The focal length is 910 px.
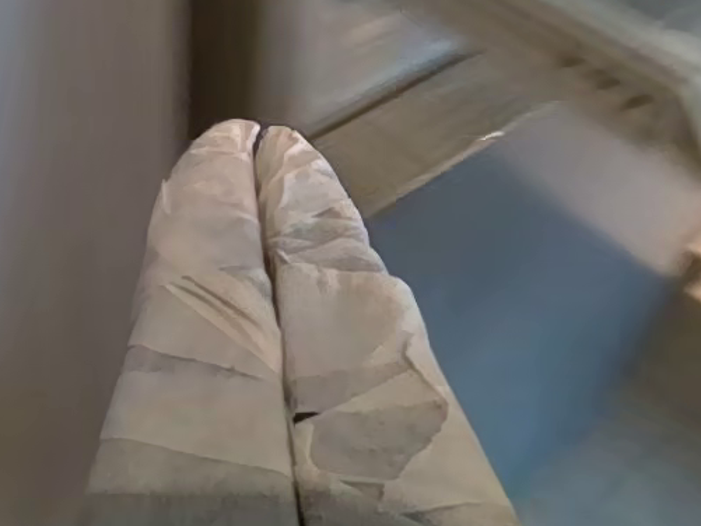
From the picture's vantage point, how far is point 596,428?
1.414 metres

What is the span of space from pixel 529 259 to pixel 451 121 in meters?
0.207

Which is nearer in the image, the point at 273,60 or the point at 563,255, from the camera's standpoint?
the point at 273,60

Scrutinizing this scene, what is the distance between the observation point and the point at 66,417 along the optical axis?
0.582 m

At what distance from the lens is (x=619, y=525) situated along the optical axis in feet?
4.316

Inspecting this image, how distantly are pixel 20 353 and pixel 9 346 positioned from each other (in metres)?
0.012

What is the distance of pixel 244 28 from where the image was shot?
0.464m

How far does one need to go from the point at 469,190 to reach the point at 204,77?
0.564ft

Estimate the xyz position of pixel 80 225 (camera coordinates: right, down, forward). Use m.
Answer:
(-0.144, -0.020, 0.469)

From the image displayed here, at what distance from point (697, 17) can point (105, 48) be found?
418mm

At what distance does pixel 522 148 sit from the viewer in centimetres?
58.1

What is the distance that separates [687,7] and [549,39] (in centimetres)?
25.5

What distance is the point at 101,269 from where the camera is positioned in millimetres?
506

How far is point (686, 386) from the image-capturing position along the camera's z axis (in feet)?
4.900

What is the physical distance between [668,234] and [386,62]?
22.10 inches

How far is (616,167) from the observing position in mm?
731

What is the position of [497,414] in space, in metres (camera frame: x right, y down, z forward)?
(0.137, 0.149, 0.976)

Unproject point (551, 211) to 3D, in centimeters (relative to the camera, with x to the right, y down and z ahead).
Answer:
(13.6, -3.8, 69.1)

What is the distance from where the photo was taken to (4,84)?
0.371 meters
